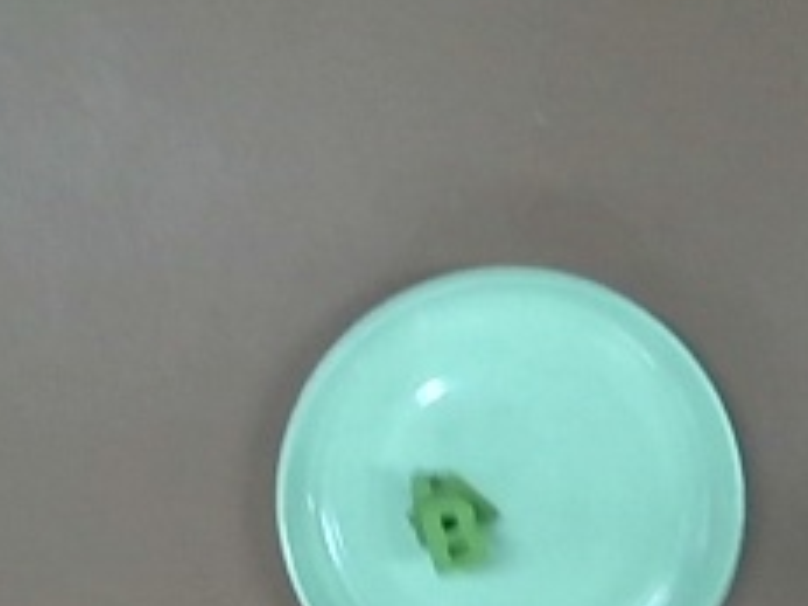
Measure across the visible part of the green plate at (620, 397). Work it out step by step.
Actual size ≈ 20.1 cm
Opposite edges: (274, 502), (743, 502)
Apparent size = 743 - 274 = 469 px
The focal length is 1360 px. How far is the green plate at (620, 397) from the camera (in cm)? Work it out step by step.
Depth = focal length * actual size / apparent size = 1360 * 20.1 / 469 = 58.3 cm
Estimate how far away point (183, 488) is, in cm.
61.1
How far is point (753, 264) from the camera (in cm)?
59.9
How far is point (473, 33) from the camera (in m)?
0.59
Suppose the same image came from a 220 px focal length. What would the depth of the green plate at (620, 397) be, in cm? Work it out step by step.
Depth = focal length * actual size / apparent size = 220 * 20.1 / 469 = 9.4 cm
